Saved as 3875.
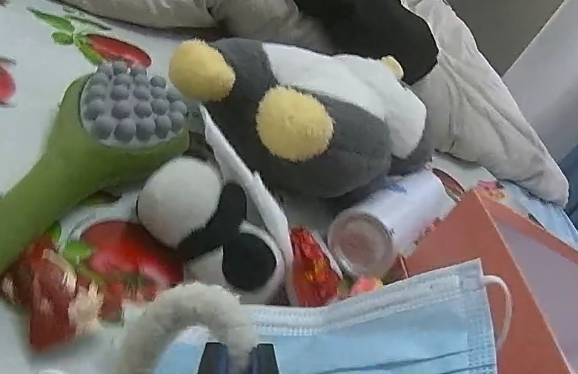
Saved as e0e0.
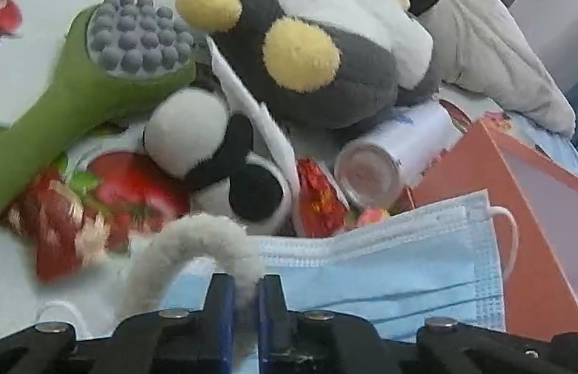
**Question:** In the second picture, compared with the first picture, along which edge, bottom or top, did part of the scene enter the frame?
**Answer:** Bottom.

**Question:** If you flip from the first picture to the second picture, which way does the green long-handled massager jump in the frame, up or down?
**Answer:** Up.

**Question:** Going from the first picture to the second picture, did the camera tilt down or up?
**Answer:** Down.

